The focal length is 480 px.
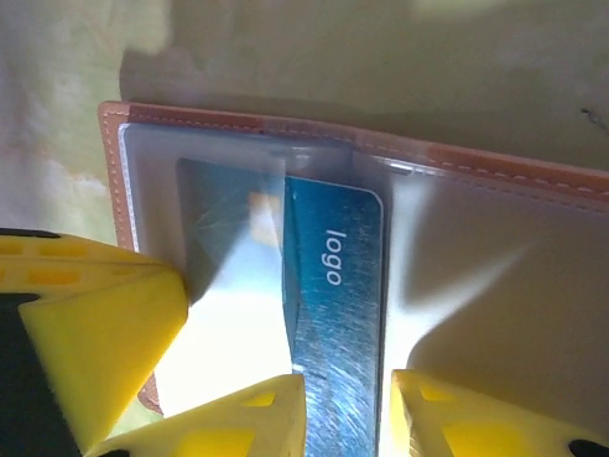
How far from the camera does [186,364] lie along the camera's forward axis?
0.148 metres

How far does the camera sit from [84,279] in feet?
0.354

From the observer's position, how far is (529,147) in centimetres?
7.8

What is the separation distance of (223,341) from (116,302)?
0.115ft

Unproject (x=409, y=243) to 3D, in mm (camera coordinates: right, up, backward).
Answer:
(20, -3, -91)

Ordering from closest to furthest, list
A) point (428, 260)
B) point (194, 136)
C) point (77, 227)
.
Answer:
point (428, 260)
point (194, 136)
point (77, 227)

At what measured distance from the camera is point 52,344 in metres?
0.095

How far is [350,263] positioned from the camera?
97 mm

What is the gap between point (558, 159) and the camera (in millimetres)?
75

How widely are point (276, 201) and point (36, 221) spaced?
13.7 cm

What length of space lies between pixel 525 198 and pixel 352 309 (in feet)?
0.137

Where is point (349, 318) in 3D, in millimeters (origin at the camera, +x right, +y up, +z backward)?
(10, -19, -102)

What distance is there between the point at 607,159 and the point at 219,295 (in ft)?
0.304

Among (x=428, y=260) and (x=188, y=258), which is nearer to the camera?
(x=428, y=260)

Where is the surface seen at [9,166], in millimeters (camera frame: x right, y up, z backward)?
(-117, 25, -197)

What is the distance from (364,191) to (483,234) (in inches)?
0.91

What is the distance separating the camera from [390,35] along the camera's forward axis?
0.086 meters

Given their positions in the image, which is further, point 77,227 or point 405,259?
point 77,227

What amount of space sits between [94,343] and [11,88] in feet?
0.398

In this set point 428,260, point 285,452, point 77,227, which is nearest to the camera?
point 285,452

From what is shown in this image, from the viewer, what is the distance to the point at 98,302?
0.103 metres

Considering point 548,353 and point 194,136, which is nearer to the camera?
point 548,353

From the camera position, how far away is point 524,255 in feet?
0.265
